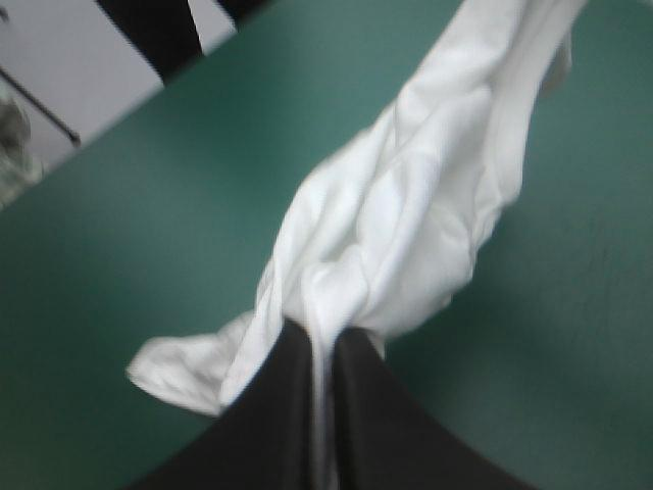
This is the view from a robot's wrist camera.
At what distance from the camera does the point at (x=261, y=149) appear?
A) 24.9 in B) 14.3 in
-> A
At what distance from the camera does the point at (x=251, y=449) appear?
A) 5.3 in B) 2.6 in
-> B
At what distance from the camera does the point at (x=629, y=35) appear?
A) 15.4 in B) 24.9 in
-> B
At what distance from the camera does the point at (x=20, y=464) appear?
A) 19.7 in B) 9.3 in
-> A
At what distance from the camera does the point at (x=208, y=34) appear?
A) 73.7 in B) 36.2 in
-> A
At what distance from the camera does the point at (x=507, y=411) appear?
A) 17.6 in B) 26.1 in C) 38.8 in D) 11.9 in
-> A
